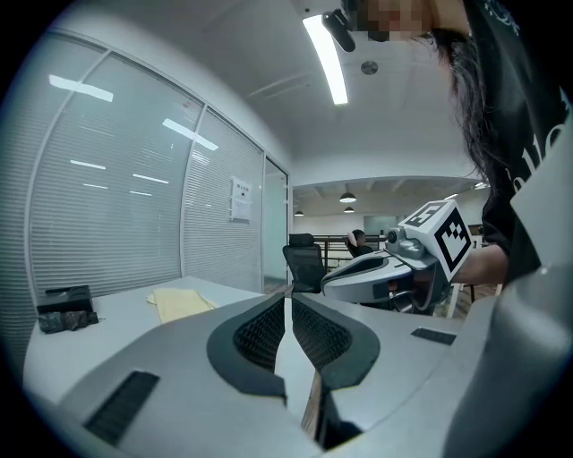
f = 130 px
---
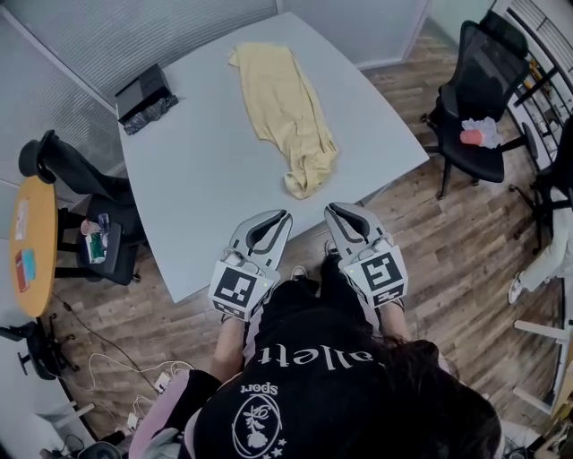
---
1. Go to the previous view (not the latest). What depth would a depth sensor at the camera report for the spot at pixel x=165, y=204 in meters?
0.77
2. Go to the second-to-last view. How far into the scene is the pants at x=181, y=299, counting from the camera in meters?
0.50
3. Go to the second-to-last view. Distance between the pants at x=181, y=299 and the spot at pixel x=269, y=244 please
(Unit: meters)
1.57
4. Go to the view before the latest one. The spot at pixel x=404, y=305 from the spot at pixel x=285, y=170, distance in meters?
2.66
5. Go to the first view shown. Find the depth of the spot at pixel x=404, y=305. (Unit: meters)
0.13
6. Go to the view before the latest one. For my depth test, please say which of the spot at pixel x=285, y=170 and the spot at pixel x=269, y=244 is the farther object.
spot at pixel x=285, y=170
